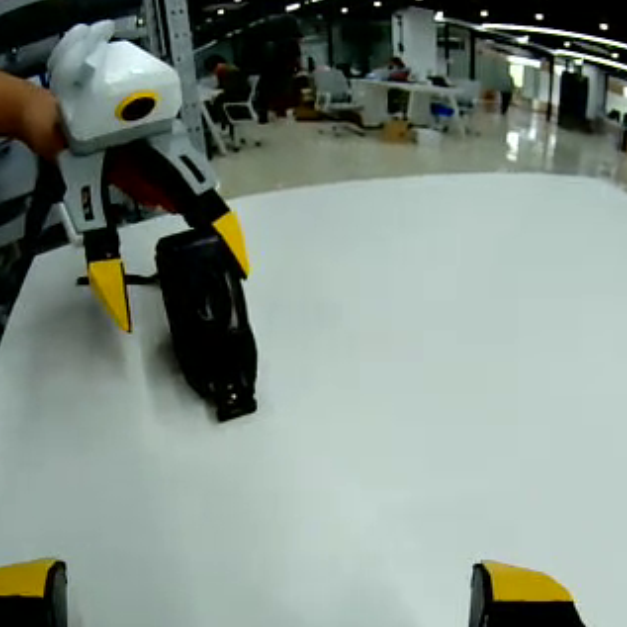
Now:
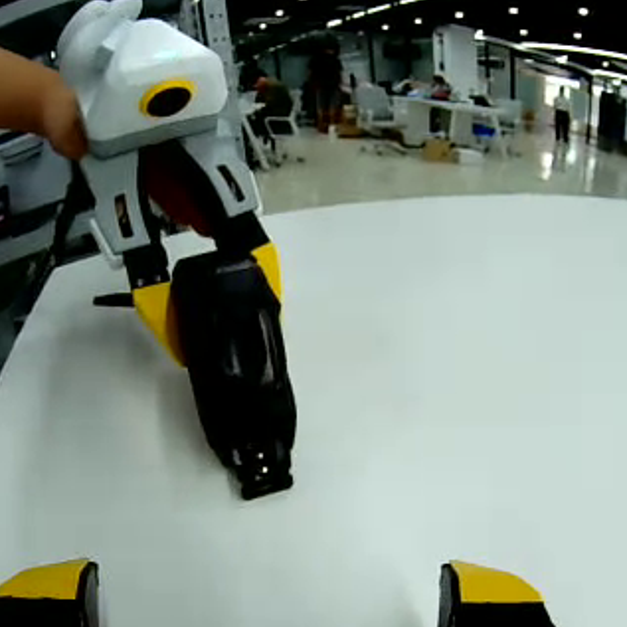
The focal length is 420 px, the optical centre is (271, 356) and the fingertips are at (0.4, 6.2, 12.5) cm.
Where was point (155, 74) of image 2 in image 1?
[128, 86]
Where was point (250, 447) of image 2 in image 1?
[221, 382]
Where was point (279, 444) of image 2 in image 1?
[243, 375]
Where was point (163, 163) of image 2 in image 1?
[128, 157]
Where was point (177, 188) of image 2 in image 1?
[142, 176]
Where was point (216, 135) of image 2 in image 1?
[174, 132]
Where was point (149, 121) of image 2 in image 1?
[122, 124]
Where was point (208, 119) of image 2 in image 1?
[168, 122]
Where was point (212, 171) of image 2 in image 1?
[176, 160]
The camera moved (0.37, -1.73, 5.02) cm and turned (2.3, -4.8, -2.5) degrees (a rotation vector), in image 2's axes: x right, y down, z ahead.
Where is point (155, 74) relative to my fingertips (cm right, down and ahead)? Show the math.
Match in image 1: (128, 86)
Lens distortion: too large to triangulate
Depth ≈ 15.1 cm
Right of the camera ≈ -5.2 cm
Down from the camera ≈ -12.6 cm
From the fingertips = (right, down, depth) - fingertips = (-5.2, -12.6, 15.1) - (0.4, 6.2, 12.5) = (-5.6, -18.8, 2.6) cm
Between the fingers? no
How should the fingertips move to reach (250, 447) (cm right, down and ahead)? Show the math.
Match in image 1: (221, 382)
Lens distortion: small
With the camera's turn undone = (221, 382) rotated by (-2.3, 4.8, 2.5) degrees = (255, 397)
Shift in y = 397 - 447 = -50 px
Pixels from centre = 397 - 356 = 41 px
Depth = (focal length * move down - pixels from centre * move ahead) / shift = (420 * (-1.73) - 41 * 5.02) / (-50) = (-726.6 - 205.82) / (-50) = -932.42 / (-50) = 18.6 cm
Right of the camera = (x - centre x) * depth / focal length = (250 - 271) * 18.6 / 420 = -0.9 cm
Down from the camera = (y - centre y) * depth / focal length = (447 - 356) * 18.6 / 420 = 4.0 cm
From the fingertips = (right, down, depth) - fingertips = (-0.9, 4.0, 18.6) - (0.4, 6.2, 12.5) = (-1.3, -2.2, 6.1) cm
Between the fingers? no
